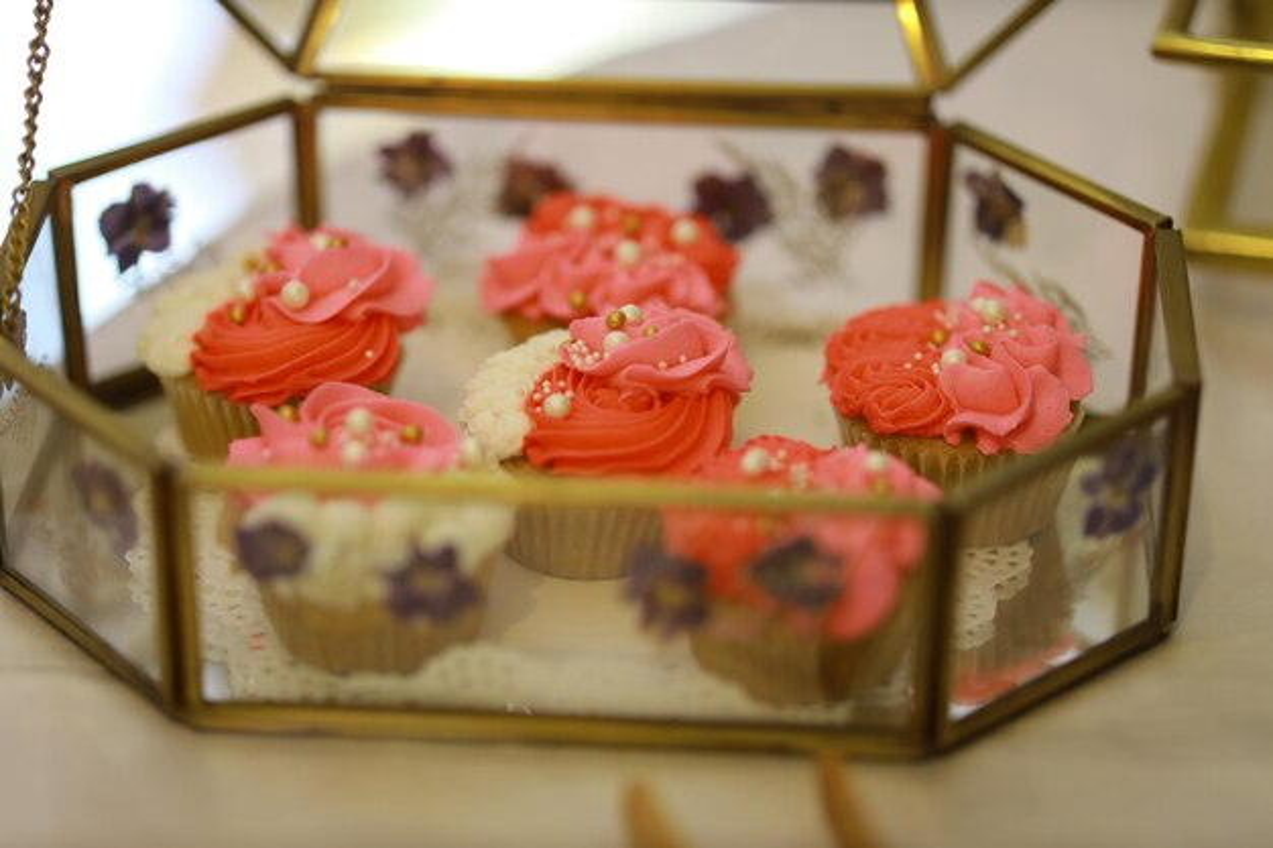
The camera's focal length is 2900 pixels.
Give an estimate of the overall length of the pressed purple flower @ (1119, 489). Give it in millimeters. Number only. 23
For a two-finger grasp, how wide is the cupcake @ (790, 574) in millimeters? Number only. 58
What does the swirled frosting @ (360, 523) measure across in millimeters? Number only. 58
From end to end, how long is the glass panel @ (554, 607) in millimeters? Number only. 147
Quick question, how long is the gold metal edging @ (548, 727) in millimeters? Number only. 151
